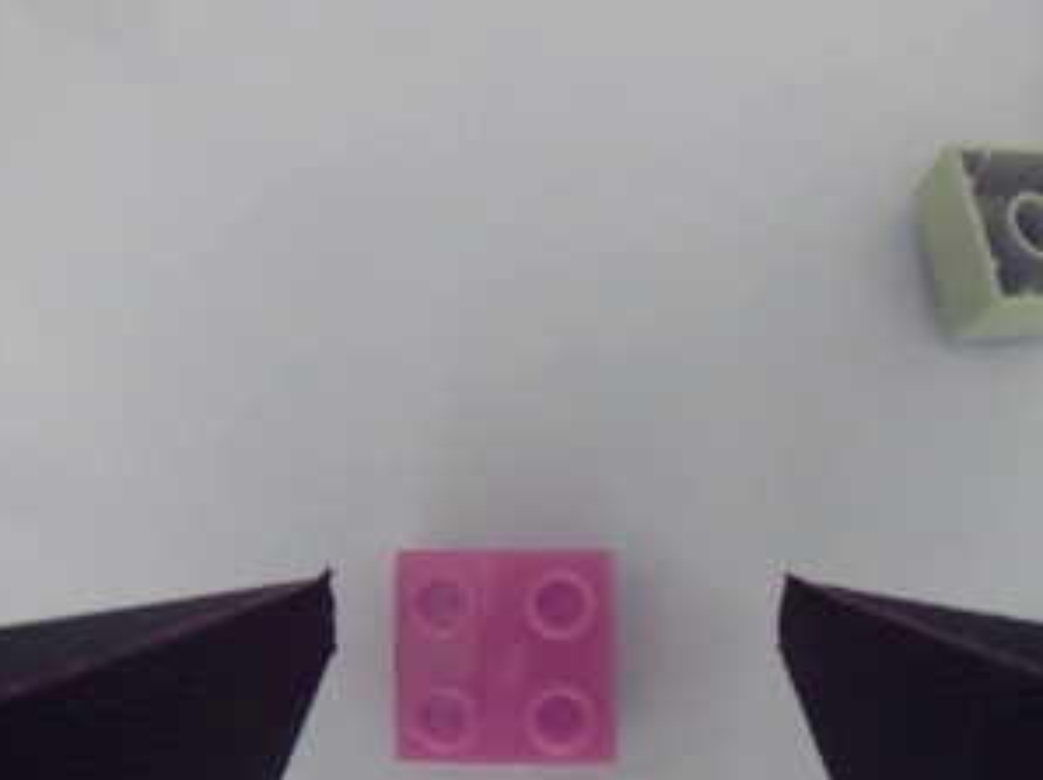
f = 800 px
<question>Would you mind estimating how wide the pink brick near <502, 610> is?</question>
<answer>About 0.030 meters</answer>
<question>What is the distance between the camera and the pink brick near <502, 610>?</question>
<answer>About 0.109 meters</answer>
